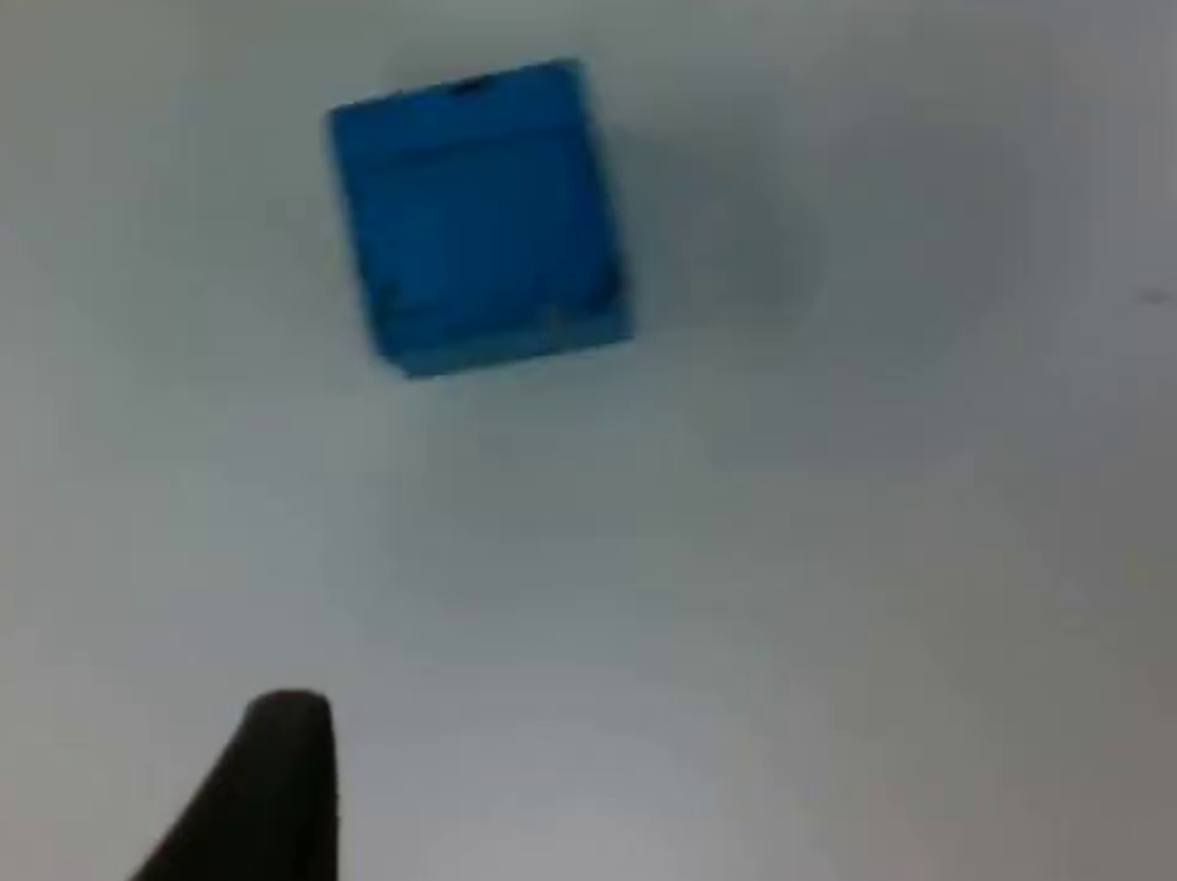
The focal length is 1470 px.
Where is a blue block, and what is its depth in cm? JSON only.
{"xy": [475, 192], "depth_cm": 27.7}
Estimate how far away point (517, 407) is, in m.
0.319
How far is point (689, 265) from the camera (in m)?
0.317
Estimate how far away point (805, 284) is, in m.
0.313
